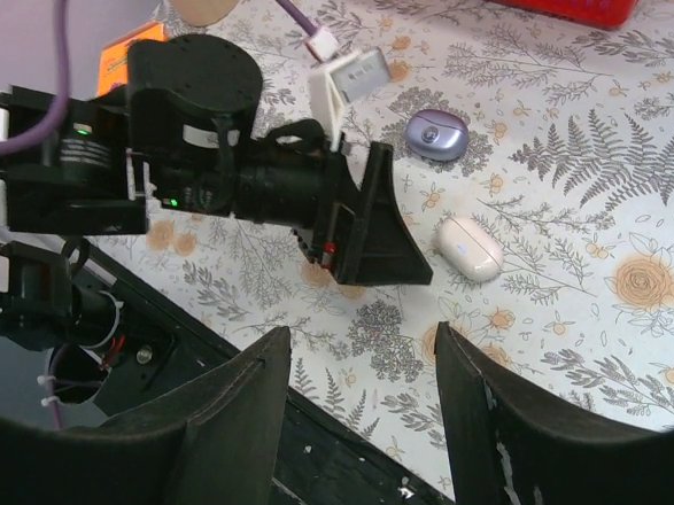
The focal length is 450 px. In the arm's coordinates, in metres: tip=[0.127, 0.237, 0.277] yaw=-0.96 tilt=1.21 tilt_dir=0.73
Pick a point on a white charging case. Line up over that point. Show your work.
White charging case: at (464, 243)
Going straight down, the gripper lands at: (458, 394)
Gap right in the picture ~ 0.015 m
Gap up in the picture ~ 0.131 m
Picture right, in the arm's axes = (cos(yaw), sin(yaw)) = (cos(-0.96), sin(-0.96)) = (0.574, -0.819)
Picture up, in the arm's axes = (-sin(yaw), cos(yaw)) = (0.819, 0.574)
Move = gap right * picture right + gap up * picture up = 0.015 * (0.574, -0.819) + 0.131 * (0.819, 0.574) = (0.116, 0.063) m
Goal = tip + move = (0.127, 0.237) + (0.116, 0.063) = (0.243, 0.300) m
Distance to move = sqrt(0.116**2 + 0.063**2) = 0.132 m
Lined up before moving (within 0.02 m)? 0.132 >= 0.02, so no
